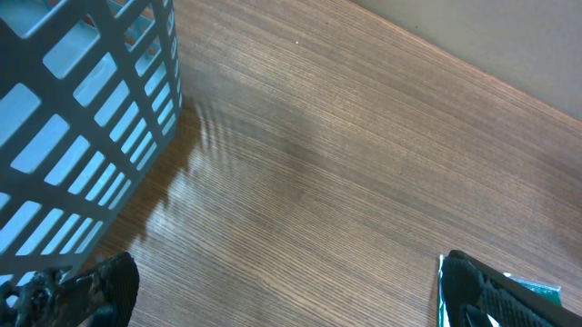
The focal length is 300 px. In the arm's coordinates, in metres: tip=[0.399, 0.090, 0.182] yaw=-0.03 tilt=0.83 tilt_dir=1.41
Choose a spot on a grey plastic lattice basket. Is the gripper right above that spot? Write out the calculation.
Grey plastic lattice basket: at (92, 95)
Spot straight below the gripper: (259, 274)
Offset right in the image ≈ -0.095 m
Offset up in the image ≈ 0.080 m
Image right, in the arm's axes = (cos(yaw), sin(yaw)) = (cos(-0.03), sin(-0.03)) = (1.000, -0.030)
Image up, in the arm's axes = (-sin(yaw), cos(yaw)) = (0.030, 1.000)
Move = offset right × image right + offset up × image up = -0.095 × (1.000, -0.030) + 0.080 × (0.030, 1.000) = (-0.093, 0.083) m
New position = tip + move = (0.399, 0.090) + (-0.093, 0.083) = (0.306, 0.173) m
Distance to move = √((-0.093)² + 0.083²) = 0.125 m
Lined up (within 0.02 m)? 0.125 ≥ 0.02, so no
